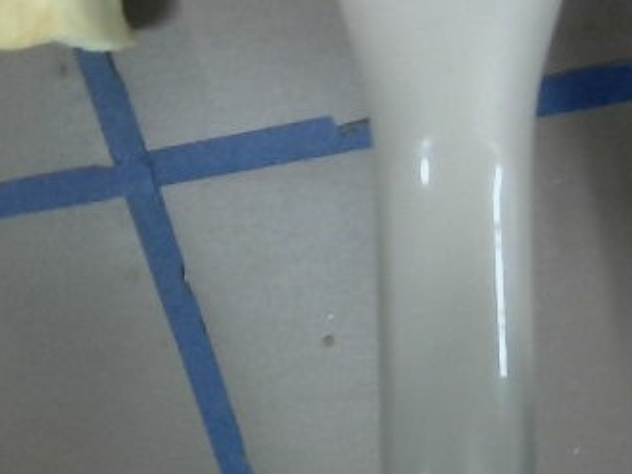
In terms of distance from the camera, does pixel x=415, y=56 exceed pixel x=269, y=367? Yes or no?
no
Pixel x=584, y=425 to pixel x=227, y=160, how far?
4.7 in
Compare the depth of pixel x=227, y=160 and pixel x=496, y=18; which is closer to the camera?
pixel x=496, y=18
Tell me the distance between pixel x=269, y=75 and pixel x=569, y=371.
4.3 in
